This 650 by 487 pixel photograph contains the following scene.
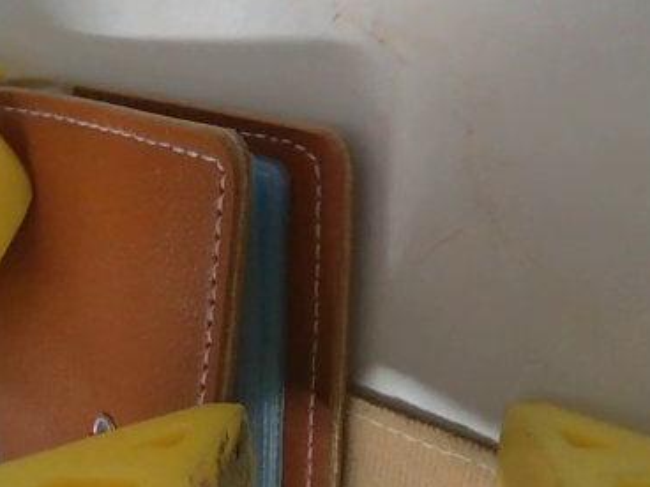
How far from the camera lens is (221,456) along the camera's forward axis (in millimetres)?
87

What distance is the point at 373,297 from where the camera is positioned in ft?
0.334

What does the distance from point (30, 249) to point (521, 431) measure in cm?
8.2

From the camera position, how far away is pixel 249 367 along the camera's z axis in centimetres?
9.5

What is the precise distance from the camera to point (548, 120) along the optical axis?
0.080 meters

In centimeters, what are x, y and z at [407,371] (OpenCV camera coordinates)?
(1.2, 1.8, 10.2)

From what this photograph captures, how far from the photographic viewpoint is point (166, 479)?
0.072 m

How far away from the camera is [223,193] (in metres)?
0.084

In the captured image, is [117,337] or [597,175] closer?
[597,175]

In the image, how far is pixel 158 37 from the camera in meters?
0.111

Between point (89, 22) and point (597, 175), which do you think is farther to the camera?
point (89, 22)

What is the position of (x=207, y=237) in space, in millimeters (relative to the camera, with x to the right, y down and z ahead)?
(-15, -1, 88)

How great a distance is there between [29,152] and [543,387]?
8.5 centimetres

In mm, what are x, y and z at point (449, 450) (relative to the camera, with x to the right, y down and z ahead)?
(18, 30, 101)

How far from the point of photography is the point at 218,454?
8.5 cm

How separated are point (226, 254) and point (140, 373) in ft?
0.094

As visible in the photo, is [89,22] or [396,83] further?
[89,22]

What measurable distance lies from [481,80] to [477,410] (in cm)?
4.5

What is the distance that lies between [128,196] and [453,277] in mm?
46

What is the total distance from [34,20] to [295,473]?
0.092m

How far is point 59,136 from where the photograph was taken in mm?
104
